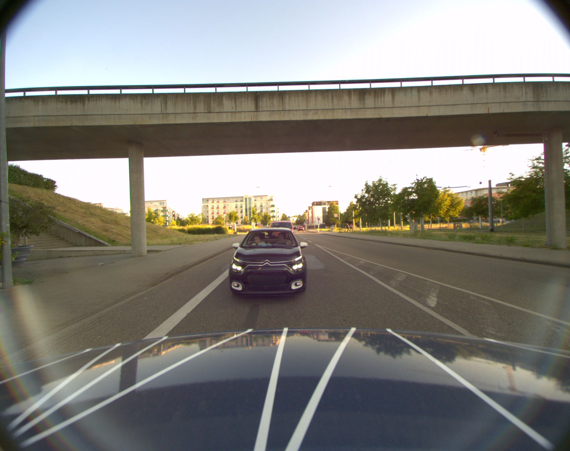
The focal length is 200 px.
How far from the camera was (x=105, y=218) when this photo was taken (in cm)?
2065

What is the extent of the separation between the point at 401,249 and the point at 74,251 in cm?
1992

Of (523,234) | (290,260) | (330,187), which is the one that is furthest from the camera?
(330,187)

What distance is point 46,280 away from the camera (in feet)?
20.1

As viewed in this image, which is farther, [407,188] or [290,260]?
[407,188]

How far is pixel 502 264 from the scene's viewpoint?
7828 millimetres

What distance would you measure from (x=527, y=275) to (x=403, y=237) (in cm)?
1428

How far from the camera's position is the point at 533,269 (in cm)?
702

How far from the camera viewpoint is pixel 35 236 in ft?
28.8

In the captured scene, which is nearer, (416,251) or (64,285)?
(64,285)

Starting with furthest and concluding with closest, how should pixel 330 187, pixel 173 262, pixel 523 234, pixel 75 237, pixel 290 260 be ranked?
pixel 330 187, pixel 523 234, pixel 75 237, pixel 173 262, pixel 290 260

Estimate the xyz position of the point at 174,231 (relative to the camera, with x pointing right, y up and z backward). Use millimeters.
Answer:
(-16395, -638, -29397)

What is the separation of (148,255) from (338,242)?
14.2 metres

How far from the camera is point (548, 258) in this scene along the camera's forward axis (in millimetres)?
8168

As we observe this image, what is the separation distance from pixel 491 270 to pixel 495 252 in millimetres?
4760

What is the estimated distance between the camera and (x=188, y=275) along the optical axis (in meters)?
6.81

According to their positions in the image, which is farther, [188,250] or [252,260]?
[188,250]

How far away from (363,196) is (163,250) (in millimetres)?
24503

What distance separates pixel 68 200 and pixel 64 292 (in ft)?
75.3

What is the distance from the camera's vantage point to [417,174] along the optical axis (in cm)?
2424

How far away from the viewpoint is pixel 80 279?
6215 millimetres

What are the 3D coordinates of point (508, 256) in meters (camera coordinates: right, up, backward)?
(9.94, -1.29, -8.93)

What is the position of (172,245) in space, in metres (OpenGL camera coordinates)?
(-9.02, -1.39, -15.93)
